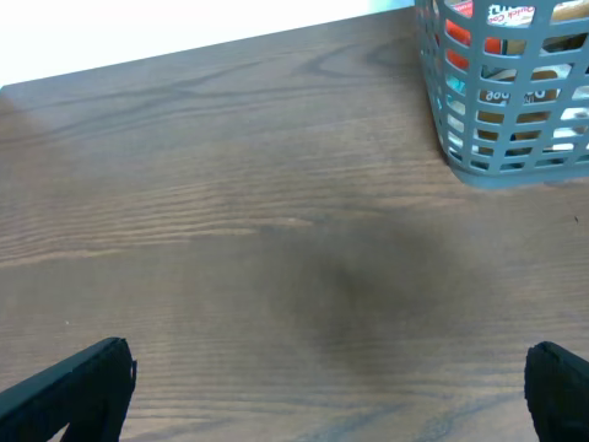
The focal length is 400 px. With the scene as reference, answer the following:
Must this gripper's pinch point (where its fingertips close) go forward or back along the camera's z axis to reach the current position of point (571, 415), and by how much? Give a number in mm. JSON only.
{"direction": "back", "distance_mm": 22}

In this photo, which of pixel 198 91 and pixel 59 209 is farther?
pixel 198 91

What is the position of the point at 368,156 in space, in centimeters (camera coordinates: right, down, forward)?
(8.6, -7.4, 45.2)

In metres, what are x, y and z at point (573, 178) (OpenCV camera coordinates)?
(0.282, -0.043, 0.376)

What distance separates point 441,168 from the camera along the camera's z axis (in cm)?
42.1

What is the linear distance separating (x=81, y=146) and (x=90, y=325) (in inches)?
10.80

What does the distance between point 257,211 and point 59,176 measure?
0.296 metres

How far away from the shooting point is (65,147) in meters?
0.585

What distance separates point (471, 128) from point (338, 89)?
24.3cm

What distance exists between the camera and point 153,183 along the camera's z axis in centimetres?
50.8

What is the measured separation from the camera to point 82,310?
1.437 feet

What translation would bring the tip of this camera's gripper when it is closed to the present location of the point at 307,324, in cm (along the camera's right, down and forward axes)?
(0.5, 6.2, 27.5)

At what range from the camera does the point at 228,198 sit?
0.469 m

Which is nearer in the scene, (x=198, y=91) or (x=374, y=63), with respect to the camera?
(x=374, y=63)

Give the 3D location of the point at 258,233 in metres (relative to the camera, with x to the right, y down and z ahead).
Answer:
(-0.038, 0.014, 0.434)

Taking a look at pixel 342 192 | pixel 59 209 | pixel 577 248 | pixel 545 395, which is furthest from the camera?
pixel 59 209

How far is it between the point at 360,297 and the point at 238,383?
133 mm

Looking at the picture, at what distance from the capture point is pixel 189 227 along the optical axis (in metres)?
0.460

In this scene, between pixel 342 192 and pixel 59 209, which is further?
pixel 59 209

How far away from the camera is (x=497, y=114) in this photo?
0.307 m

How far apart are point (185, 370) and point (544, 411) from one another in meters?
0.347

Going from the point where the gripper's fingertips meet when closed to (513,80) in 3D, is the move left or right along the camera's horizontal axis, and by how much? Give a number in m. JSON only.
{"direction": "right", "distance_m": 0.142}

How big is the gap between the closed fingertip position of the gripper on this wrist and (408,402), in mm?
263

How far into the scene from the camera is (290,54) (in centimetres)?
57.9

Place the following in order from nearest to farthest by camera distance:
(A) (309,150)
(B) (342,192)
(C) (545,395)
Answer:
(C) (545,395) → (B) (342,192) → (A) (309,150)

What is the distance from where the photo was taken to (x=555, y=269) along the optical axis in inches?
13.33

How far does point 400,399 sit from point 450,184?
8.63 inches
